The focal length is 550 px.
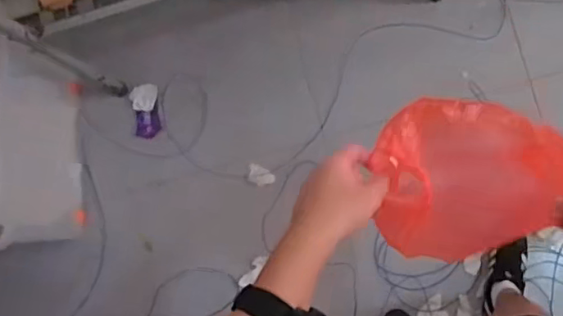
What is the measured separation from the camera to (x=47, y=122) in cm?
184.4

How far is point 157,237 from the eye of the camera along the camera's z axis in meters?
1.722

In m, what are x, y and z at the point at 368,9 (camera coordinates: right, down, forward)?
(0.269, -0.447, 1.683)

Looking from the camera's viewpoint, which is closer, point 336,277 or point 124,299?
point 336,277

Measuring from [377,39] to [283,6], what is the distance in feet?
1.061

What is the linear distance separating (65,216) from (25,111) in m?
0.374

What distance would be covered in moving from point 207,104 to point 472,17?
33.06 inches

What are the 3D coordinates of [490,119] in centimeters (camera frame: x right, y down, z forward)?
(22.9, -4.2, 58.1)

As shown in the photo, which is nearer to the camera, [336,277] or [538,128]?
[538,128]

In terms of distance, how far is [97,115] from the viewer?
183.5 cm

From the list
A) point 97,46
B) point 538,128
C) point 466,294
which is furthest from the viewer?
point 97,46

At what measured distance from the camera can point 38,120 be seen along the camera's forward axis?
1.844m

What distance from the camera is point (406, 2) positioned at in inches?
66.06

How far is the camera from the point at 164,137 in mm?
1765

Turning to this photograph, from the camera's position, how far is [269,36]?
5.757 ft

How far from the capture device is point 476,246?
0.598 m

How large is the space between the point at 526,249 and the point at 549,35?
2.122 ft

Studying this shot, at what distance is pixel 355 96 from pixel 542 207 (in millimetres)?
1119

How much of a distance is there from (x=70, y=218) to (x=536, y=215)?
56.73 inches

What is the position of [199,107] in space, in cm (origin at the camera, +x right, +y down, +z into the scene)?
(-23.8, -14.9, 175.3)

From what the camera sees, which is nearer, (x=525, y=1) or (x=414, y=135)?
(x=414, y=135)

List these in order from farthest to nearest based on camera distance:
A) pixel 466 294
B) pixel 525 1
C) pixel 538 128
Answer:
pixel 525 1
pixel 466 294
pixel 538 128

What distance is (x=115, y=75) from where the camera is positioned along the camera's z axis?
1.838 metres
